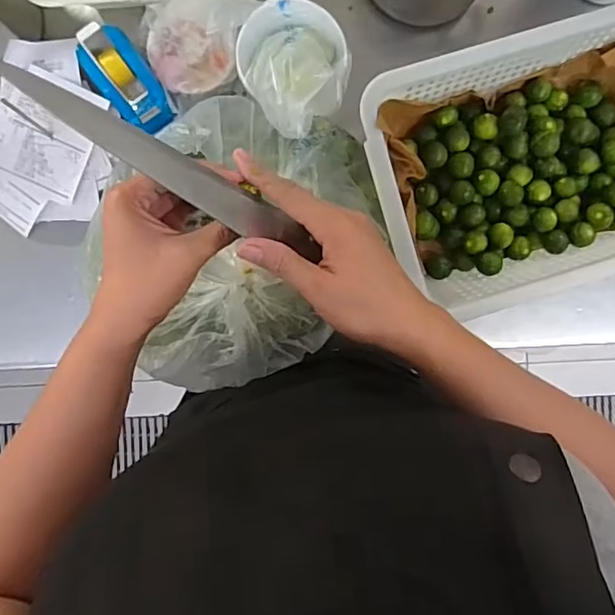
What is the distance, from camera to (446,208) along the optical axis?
1.821ft

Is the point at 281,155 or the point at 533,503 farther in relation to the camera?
the point at 281,155

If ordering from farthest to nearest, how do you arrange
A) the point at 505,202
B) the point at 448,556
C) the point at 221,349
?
the point at 505,202, the point at 221,349, the point at 448,556

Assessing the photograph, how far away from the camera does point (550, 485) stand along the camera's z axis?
25.1cm

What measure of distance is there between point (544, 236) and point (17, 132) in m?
0.534

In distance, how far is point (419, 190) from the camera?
557 mm

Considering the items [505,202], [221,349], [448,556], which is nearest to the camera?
[448,556]

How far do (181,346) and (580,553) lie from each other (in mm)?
346

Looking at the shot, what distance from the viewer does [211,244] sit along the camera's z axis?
14.68 inches

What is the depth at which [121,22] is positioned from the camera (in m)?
0.569

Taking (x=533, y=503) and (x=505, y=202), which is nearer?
(x=533, y=503)

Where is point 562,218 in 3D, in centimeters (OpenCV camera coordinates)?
(26.1, -9.3, 54.7)

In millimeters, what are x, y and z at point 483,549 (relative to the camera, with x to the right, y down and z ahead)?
(74, 100, 235)

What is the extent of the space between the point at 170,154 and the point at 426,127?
319 mm

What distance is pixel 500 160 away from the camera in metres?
0.552

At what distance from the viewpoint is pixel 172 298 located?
37.4cm

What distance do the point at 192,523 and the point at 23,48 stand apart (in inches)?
19.16

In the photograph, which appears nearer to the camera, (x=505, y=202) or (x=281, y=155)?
(x=281, y=155)

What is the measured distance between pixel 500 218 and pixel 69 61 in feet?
1.501

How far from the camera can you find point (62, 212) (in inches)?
21.91

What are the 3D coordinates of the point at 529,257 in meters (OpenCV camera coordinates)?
(0.235, -0.056, 0.567)

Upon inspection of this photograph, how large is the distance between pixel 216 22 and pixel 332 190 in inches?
7.66

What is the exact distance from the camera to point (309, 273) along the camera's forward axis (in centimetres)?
35.8
